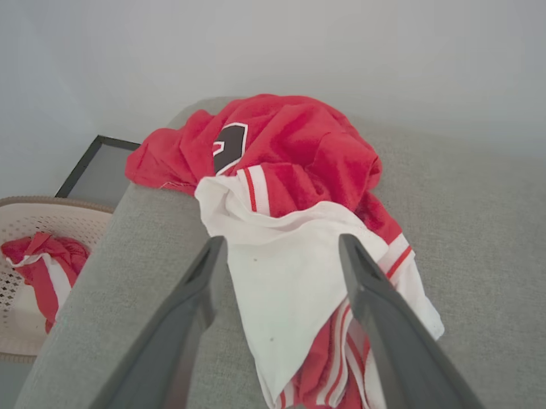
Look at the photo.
[request] How far off is the spot at (x=93, y=387) from whoever took this picture (mm)? Use a full sentence.
[reply] Seen from the camera, the spot at (x=93, y=387) lies at a depth of 199 mm.
[request] How far away from the viewer does the spot at (x=503, y=251) sit (mm)? Use a full sentence.
[reply] From the lens, the spot at (x=503, y=251) is about 234 mm away.
[request] please estimate depth for the spot at (x=348, y=225)
(in mm) Use a full sentence.
[reply] From where the picture was taken, the spot at (x=348, y=225) is about 157 mm away.
[request] Need depth of the spot at (x=430, y=41) from the camera. (in mm) Use a full sentence.
[reply] Seen from the camera, the spot at (x=430, y=41) lies at a depth of 332 mm.
[request] Would you say the spot at (x=408, y=203) sits under 140 mm away from the camera?
[reply] no
[request] How far does the camera sit from the spot at (x=321, y=217) (mm)? Use a full sentence.
[reply] The spot at (x=321, y=217) lies at roughly 164 mm from the camera.
[request] what is distance between the spot at (x=503, y=251) and the spot at (x=321, y=217)
(in mm) Use a full sentence.
[reply] In the real scene, the spot at (x=503, y=251) and the spot at (x=321, y=217) are separated by 193 mm, point to point.
[request] Tell me the distance from the camera to the spot at (x=515, y=319). (in mm) Use a full sentence.
[reply] From the look of it, the spot at (x=515, y=319) is 205 mm from the camera.
